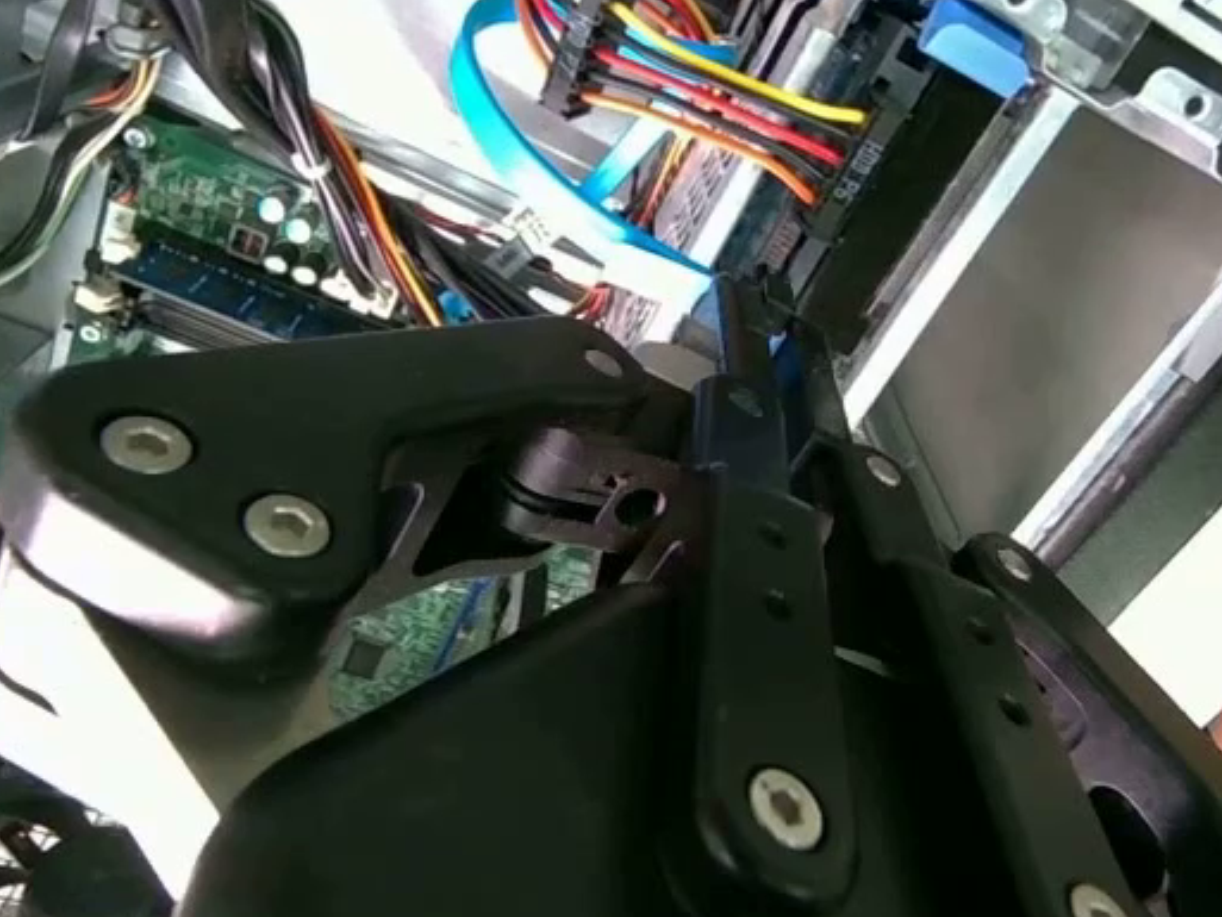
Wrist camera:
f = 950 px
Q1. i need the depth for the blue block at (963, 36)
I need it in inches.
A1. 5.5in.

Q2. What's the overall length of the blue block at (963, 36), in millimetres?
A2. close to 18mm

